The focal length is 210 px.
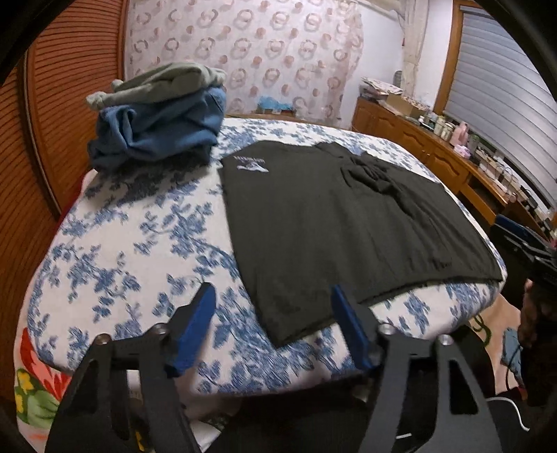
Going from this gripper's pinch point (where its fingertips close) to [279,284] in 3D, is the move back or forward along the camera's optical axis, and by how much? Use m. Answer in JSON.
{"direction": "forward", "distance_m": 0.027}

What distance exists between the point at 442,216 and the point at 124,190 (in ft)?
1.453

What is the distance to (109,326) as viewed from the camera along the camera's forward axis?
0.358 feet

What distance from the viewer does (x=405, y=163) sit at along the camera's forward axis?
0.411 metres

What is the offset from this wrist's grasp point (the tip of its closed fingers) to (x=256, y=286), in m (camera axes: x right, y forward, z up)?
(-0.012, 0.023, -0.003)

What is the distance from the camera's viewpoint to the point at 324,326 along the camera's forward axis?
0.139 metres

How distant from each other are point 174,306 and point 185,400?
66mm

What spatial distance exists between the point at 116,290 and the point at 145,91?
191mm

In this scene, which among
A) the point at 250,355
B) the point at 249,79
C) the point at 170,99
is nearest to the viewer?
the point at 250,355

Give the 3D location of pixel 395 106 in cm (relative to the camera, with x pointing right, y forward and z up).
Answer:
(112.0, 147.9, 117.5)

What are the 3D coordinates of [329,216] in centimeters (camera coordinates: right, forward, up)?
(6.0, 22.3, 2.0)

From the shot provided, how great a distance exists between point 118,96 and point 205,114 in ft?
0.359

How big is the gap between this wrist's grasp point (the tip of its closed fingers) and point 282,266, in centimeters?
4.2

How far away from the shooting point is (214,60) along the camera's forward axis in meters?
1.442

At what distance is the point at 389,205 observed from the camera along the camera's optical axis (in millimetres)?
258

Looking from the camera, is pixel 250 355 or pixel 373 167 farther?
pixel 373 167

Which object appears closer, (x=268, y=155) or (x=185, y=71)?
(x=185, y=71)

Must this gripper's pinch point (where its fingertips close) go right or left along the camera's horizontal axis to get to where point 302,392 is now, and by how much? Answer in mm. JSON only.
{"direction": "right", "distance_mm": 19}

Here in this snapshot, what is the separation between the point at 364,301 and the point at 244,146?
28.2 cm

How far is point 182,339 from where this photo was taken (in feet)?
0.231

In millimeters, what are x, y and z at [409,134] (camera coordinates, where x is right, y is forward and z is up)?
(1110, 1353, 817)

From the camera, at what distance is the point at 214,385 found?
0.331ft

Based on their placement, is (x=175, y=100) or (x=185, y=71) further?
(x=175, y=100)

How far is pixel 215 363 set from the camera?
111mm

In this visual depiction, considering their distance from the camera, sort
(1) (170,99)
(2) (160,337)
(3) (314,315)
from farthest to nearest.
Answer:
1. (1) (170,99)
2. (3) (314,315)
3. (2) (160,337)

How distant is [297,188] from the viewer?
0.822 ft

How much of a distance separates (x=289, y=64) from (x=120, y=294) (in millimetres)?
2239
